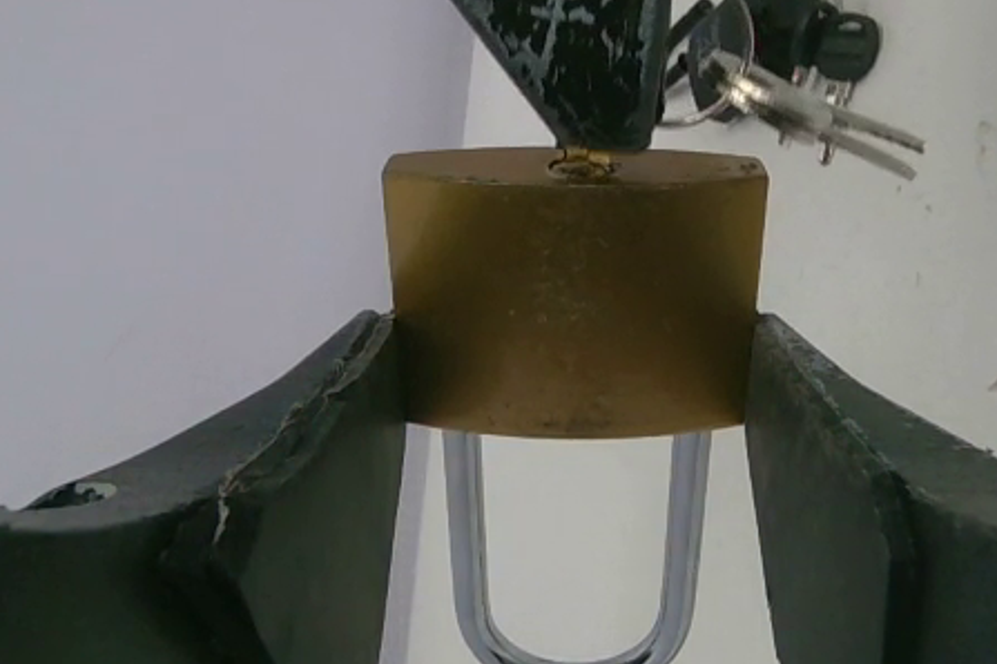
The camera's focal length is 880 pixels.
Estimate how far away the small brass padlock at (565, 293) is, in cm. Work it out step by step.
Physical size ≈ 5.7 cm
Endpoints: (394, 288), (755, 299)
Apparent size = sqrt((755 - 394)^2 + (299 - 288)^2) = 361 px
Depth = focal length * physical size / apparent size = 880 * 5.7 / 361 = 13.9 cm
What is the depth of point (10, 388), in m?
0.551
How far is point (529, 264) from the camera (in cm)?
12.8
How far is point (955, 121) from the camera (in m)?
0.321
